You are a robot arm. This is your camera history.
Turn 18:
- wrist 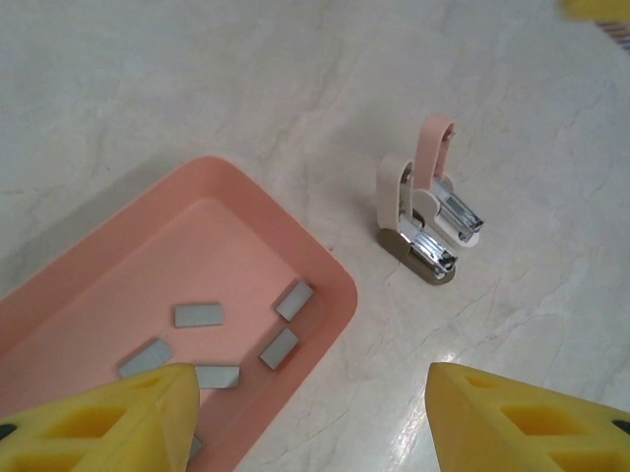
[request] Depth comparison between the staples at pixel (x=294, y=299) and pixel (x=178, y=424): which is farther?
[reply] the staples at pixel (x=294, y=299)
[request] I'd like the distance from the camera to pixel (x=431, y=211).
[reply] 29.4 centimetres
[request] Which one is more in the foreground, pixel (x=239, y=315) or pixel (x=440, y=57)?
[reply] pixel (x=239, y=315)
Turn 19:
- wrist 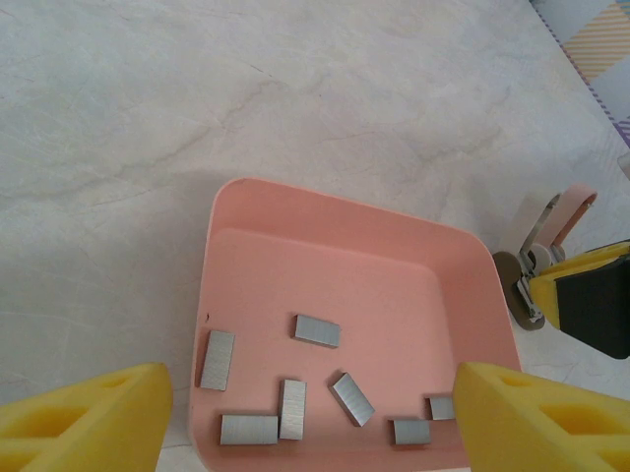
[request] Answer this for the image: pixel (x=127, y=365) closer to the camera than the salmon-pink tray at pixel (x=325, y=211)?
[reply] yes
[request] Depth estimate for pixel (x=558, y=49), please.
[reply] 62.9 centimetres
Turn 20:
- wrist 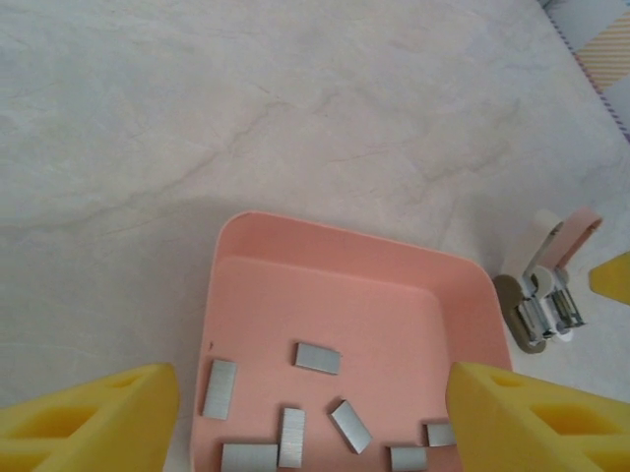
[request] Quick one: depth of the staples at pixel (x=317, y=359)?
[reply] 21.6 centimetres
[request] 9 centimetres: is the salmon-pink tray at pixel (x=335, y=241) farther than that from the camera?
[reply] yes
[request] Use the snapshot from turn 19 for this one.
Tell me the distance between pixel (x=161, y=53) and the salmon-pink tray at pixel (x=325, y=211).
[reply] 15.7 centimetres
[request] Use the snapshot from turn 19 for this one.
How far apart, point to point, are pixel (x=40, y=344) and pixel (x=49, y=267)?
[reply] 3.4 centimetres
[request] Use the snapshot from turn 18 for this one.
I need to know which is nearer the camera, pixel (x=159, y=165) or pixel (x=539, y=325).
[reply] pixel (x=159, y=165)
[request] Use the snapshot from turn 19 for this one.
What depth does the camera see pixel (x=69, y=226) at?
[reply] 18.5 centimetres
